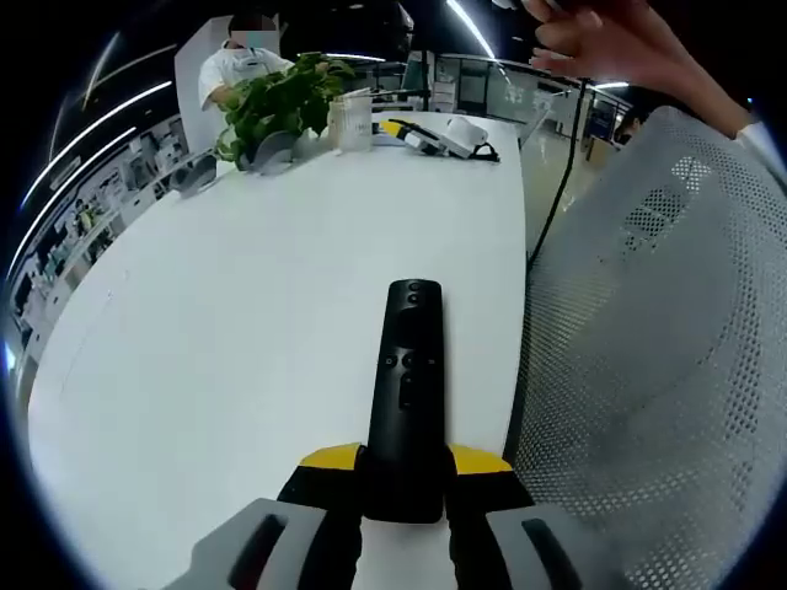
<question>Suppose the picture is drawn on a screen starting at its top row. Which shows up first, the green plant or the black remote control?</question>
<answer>the green plant</answer>
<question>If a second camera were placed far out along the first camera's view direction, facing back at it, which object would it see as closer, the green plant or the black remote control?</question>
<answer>the green plant</answer>
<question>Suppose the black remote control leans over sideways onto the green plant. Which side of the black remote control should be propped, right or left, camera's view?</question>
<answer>left</answer>
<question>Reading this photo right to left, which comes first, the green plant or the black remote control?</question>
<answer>the black remote control</answer>
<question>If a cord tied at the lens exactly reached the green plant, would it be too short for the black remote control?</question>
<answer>no</answer>
